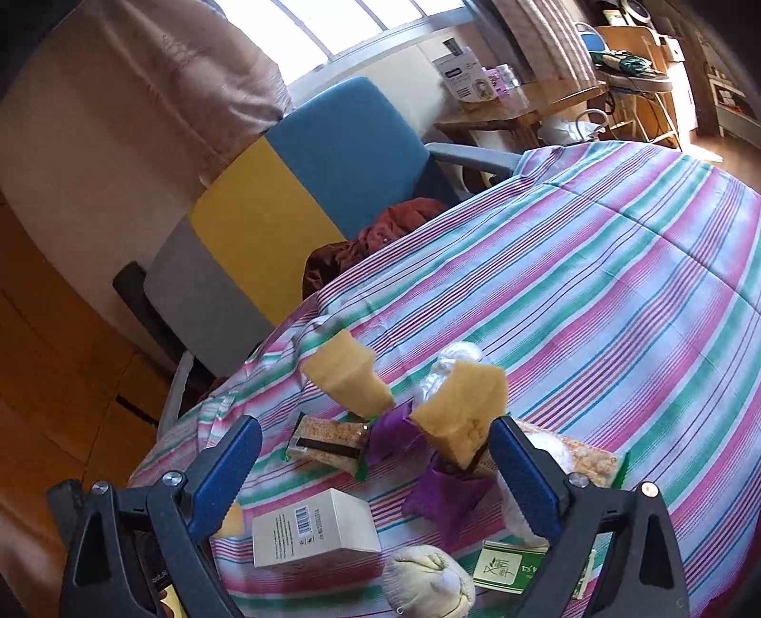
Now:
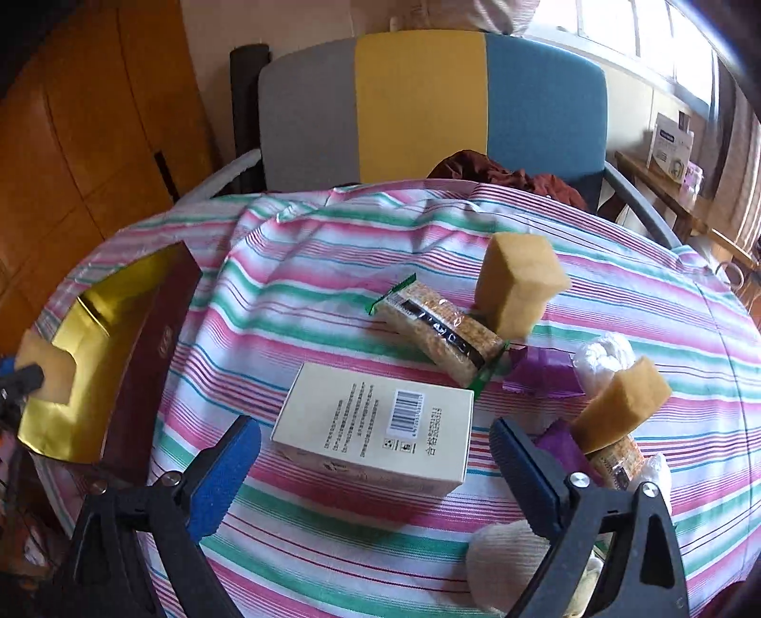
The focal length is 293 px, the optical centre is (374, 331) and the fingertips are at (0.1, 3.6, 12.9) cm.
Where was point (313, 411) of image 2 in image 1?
[265, 542]
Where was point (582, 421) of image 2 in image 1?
[438, 452]
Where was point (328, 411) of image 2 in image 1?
[271, 539]
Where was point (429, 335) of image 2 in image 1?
[317, 455]
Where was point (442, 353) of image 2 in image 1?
[330, 462]
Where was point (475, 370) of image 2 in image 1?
[355, 459]
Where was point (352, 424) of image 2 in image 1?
[283, 540]
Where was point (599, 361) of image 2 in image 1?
[431, 390]
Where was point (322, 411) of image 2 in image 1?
[268, 540]
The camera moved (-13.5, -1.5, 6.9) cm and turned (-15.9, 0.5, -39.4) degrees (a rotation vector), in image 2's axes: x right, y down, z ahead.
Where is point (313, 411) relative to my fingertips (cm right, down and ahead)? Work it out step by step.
In image 1: (265, 542)
Lens distortion: too large to triangulate
Estimated depth ≈ 14.6 cm
Right of the camera ≈ -3.2 cm
Down from the camera ≈ 4.1 cm
Offset = (right, down, depth) - fingertips = (-3.2, 4.1, 14.6) - (0.1, 3.6, 12.9) = (-3.3, 0.5, 1.7) cm
Between the fingers? no
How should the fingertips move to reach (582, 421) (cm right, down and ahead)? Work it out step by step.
In image 1: (438, 452)
Lens distortion: too large to triangulate
Estimated depth ≈ 14.5 cm
Right of the camera ≈ 13.3 cm
Down from the camera ≈ 5.7 cm
Offset = (right, down, depth) - fingertips = (13.3, 5.7, 14.5) - (0.1, 3.6, 12.9) = (13.2, 2.1, 1.6) cm
Between the fingers? no
